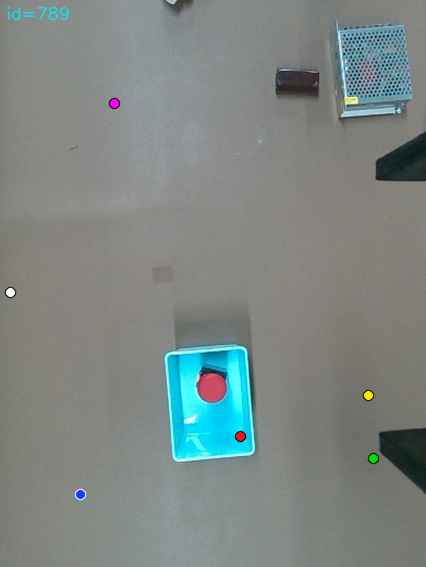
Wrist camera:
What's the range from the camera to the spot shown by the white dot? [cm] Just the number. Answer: 62.7
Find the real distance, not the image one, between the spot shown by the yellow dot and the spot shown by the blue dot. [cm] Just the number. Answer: 45.0
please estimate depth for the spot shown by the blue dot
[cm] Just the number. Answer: 62.6
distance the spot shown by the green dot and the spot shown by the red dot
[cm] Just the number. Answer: 20.7
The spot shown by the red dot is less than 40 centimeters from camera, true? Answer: no
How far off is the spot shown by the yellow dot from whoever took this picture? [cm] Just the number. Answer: 62.2
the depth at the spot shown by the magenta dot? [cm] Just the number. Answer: 62.6
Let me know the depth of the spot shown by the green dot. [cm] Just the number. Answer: 62.1
